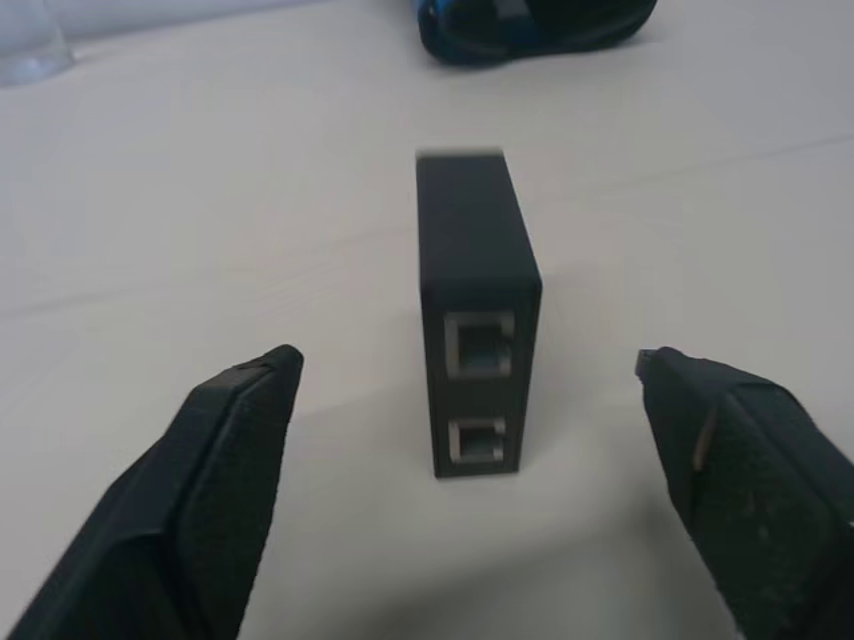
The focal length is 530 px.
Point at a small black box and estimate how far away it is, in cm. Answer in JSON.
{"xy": [474, 267], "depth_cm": 8.7}
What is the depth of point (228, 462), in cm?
6.7
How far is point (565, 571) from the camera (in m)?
0.095
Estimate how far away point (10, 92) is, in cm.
36.5
